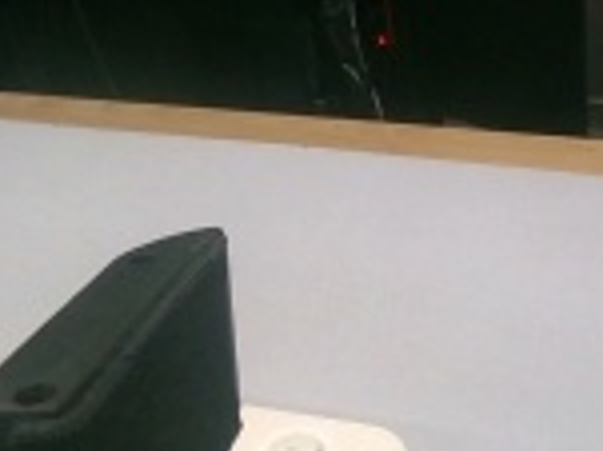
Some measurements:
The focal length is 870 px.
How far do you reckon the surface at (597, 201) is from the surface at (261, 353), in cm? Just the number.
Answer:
18.7
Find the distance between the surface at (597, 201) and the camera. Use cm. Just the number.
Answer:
41.2
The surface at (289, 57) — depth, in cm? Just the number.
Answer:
179.5
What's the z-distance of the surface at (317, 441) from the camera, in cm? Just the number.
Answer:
22.9
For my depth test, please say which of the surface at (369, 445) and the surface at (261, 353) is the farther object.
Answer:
surface at (261, 353)
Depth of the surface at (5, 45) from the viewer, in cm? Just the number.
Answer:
149.8
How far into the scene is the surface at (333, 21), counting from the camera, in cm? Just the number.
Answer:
206.6
